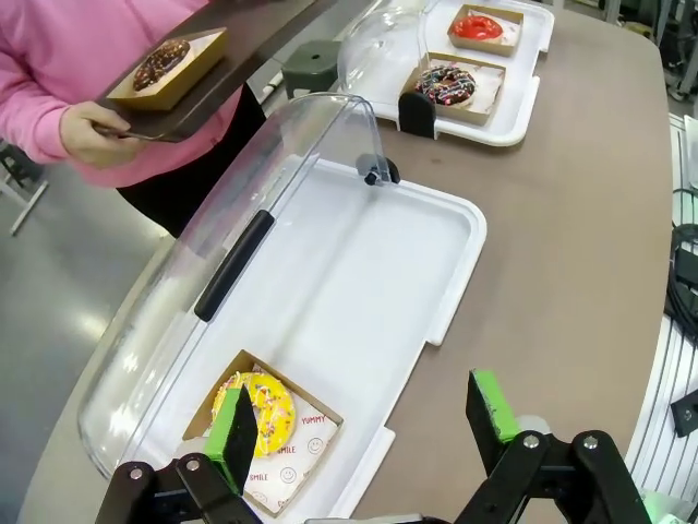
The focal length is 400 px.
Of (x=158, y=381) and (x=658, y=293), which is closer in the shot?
(x=158, y=381)

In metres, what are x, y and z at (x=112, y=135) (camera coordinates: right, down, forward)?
(-0.264, -0.148, 0.372)

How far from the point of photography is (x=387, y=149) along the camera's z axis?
55.9 cm

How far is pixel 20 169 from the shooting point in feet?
7.794

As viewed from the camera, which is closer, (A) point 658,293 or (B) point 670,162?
(A) point 658,293

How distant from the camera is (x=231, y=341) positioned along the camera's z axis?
1.528ft

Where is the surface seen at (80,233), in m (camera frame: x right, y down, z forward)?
(-1.583, -0.206, 1.955)

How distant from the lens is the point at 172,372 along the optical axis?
0.875ft

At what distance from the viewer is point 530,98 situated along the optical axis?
0.522m

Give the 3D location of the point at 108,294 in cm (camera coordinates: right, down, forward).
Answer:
(-118.5, 13.0, 170.6)

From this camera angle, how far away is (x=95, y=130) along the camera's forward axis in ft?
1.199

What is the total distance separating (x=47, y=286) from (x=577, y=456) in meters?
2.521

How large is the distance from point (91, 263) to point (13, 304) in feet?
2.500

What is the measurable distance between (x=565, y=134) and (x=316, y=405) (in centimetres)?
51.3

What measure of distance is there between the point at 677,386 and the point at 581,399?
285mm

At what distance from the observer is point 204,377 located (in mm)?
451

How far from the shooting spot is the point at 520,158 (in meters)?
0.507

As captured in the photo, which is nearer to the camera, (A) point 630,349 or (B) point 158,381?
(B) point 158,381

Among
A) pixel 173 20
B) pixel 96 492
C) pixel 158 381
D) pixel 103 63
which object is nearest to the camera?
pixel 158 381

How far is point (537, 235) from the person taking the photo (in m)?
0.453

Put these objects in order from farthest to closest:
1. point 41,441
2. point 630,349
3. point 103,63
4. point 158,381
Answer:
point 41,441 > point 103,63 > point 630,349 > point 158,381

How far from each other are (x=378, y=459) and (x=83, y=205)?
2463 millimetres

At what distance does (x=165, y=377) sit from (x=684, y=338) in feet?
2.358
